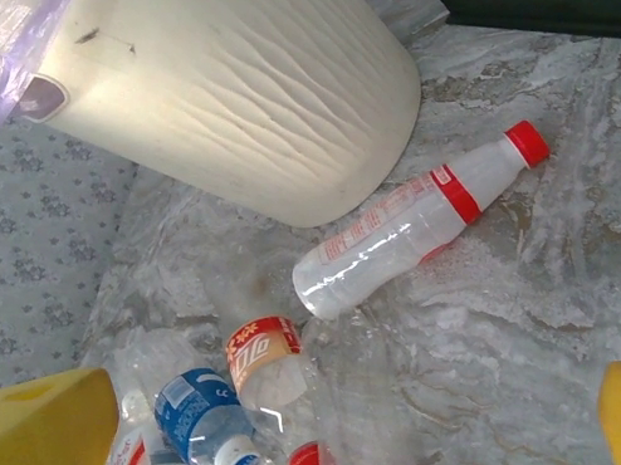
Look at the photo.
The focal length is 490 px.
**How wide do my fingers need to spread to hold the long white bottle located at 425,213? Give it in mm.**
Roughly 50 millimetres.

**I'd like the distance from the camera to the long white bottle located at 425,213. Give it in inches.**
Maybe 13.2 inches.

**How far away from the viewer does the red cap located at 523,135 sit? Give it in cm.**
Maybe 32.7 centimetres.

